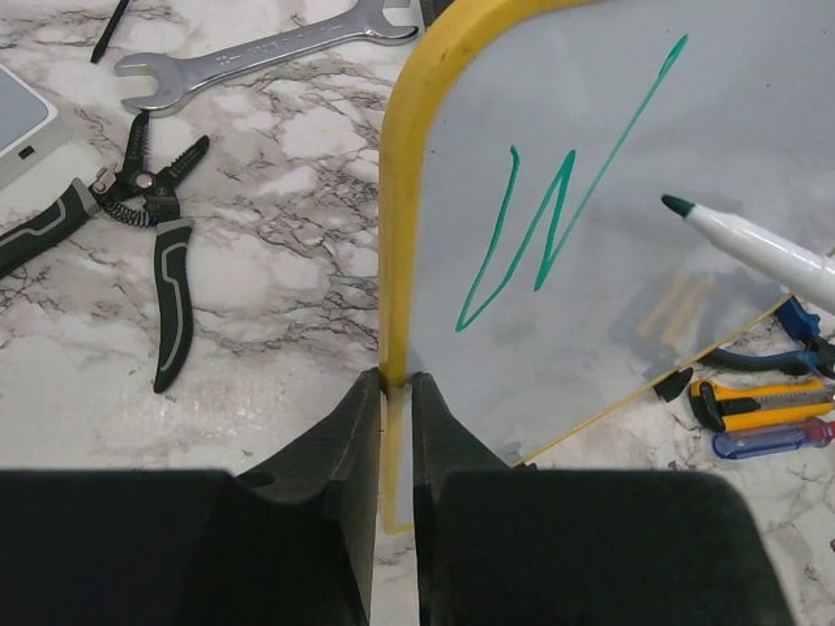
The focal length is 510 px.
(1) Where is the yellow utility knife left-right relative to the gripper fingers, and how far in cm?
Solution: right 22.9 centimeters
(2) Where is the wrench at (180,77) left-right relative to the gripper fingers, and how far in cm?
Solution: left 15.3 centimeters
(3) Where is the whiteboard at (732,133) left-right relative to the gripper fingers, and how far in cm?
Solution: right 8.9 centimeters
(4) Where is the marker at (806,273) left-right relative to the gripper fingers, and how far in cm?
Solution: right 9.1 centimeters
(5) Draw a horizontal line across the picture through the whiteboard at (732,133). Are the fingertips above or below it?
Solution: below
